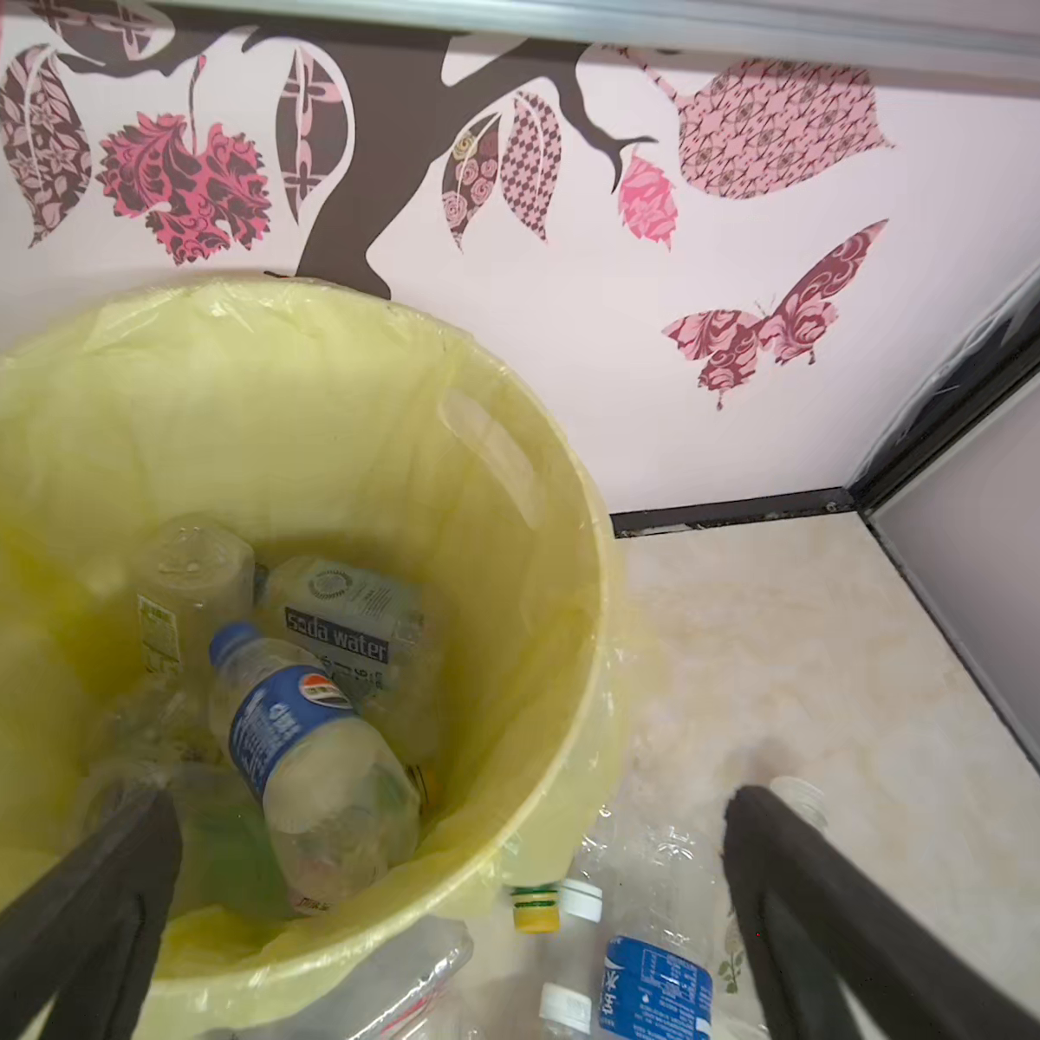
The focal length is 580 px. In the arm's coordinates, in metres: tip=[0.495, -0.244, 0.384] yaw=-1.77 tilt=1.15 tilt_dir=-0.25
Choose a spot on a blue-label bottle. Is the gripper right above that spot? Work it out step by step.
Blue-label bottle: pixel (302, 748)
Where the gripper would land: (404, 897)
Gap right in the image ≈ -0.038 m
Gap up in the image ≈ 0.056 m
Image right, in the arm's axes = (cos(yaw), sin(yaw)) = (cos(-1.77), sin(-1.77)) = (-0.198, -0.980)
Image up, in the arm's axes = (-sin(yaw), cos(yaw)) = (0.980, -0.198)
Move = gap right · image right + gap up · image up = -0.038 · (-0.198, -0.980) + 0.056 · (0.980, -0.198) = (0.062, 0.026) m
Target = tip + move = (0.495, -0.244) + (0.062, 0.026) = (0.557, -0.218) m
Distance to move = √(0.062² + 0.026²) = 0.067 m
Lined up (within 0.02 m)? 0.067 ≥ 0.02, so no
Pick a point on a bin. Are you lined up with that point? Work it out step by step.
Bin: pixel (590, 594)
Where the gripper would land: (404, 897)
Gap right in the image ≈ 0.065 m
Gap up in the image ≈ 0.089 m
Image right, in the arm's axes = (cos(yaw), sin(yaw)) = (cos(-1.77), sin(-1.77)) = (-0.198, -0.980)
Image up, in the arm's axes = (-sin(yaw), cos(yaw)) = (0.980, -0.198)
Move = gap right · image right + gap up · image up = 0.065 · (-0.198, -0.980) + 0.089 · (0.980, -0.198) = (0.074, -0.081) m
Target = tip + move = (0.495, -0.244) + (0.074, -0.081) = (0.569, -0.325) m
Distance to move = √(0.074² + (-0.081)²) = 0.110 m
Lined up (within 0.02 m)? 0.110 ≥ 0.02, so no
